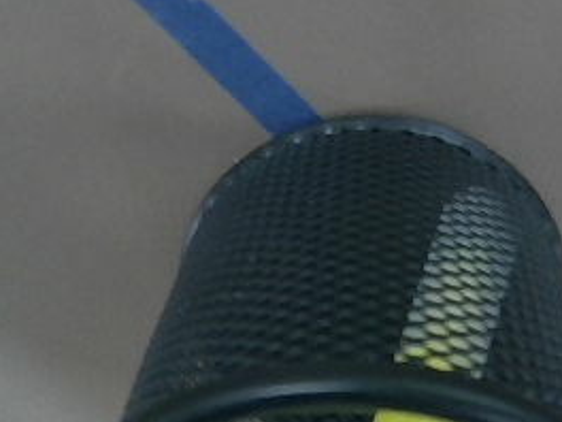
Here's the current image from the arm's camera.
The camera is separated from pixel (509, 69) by 7.7 inches.
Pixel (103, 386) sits 9.2 inches from the camera.
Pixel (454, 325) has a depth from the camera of 5.6 inches.
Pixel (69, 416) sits 9.4 inches from the camera.
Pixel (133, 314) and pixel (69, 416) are 1.4 inches apart.
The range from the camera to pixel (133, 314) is 8.9 inches.
